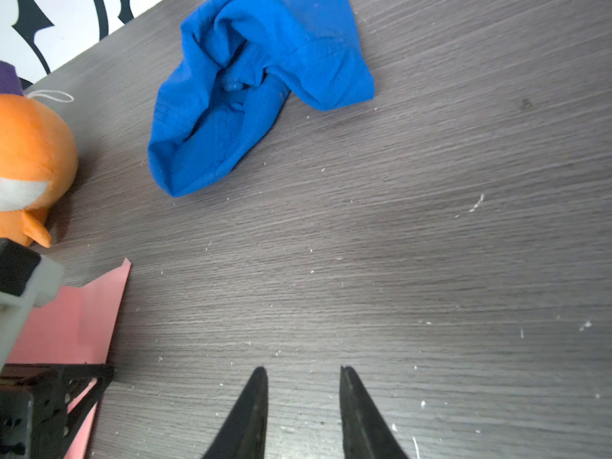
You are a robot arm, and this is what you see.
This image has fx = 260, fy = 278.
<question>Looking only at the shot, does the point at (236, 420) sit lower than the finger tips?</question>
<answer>yes</answer>
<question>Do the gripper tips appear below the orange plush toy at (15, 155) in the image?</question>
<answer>yes</answer>
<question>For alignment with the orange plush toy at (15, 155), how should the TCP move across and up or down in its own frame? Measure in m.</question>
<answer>left 0.288 m; up 0.037 m</answer>
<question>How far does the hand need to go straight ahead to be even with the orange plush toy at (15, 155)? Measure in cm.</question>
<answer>approximately 20.4 cm</answer>
